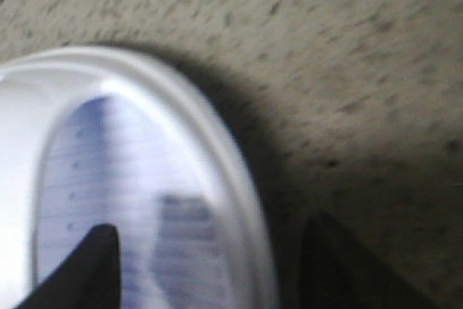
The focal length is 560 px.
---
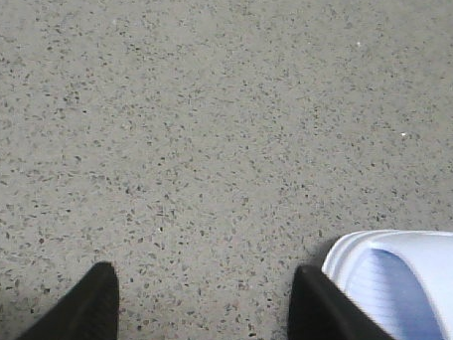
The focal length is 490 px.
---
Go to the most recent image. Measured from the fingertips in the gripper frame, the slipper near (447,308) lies 0.104 m to the right, 0.062 m down and 0.077 m forward.
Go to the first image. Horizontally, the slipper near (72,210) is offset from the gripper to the left.
